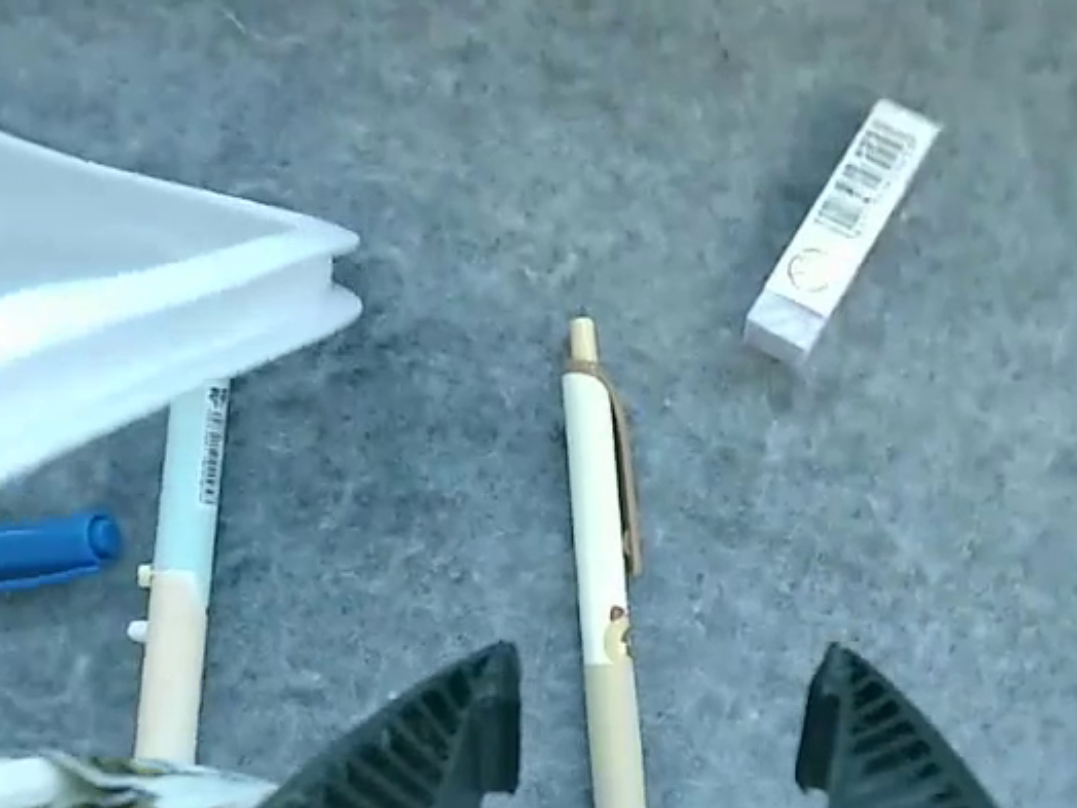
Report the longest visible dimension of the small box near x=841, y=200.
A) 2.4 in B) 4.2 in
A
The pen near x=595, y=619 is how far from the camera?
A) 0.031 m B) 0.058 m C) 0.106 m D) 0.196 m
D
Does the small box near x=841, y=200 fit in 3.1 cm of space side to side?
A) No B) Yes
B
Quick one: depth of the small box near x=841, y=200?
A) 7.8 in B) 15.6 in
A
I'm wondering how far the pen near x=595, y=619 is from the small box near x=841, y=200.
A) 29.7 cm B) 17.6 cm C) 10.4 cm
C
